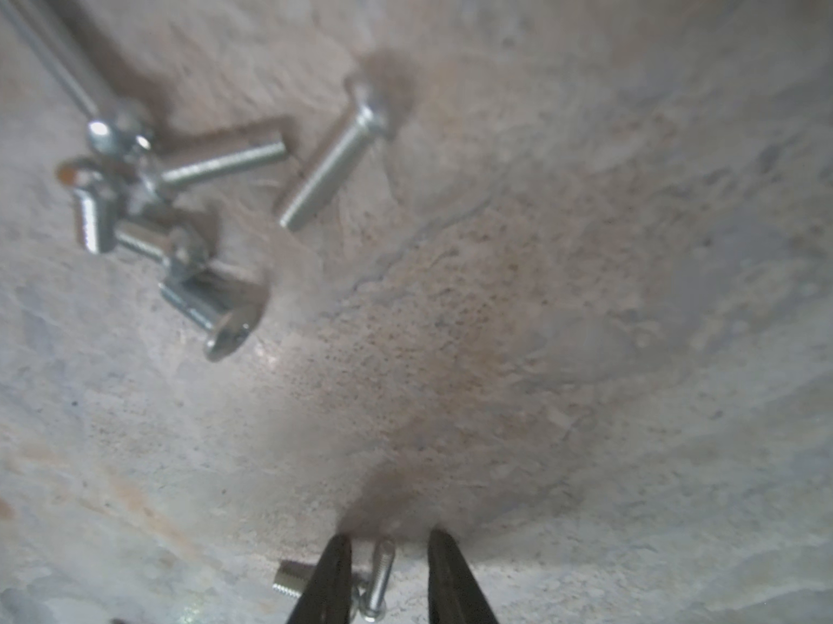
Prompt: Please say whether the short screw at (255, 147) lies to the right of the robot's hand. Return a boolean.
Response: false

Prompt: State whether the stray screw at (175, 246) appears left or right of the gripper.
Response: left

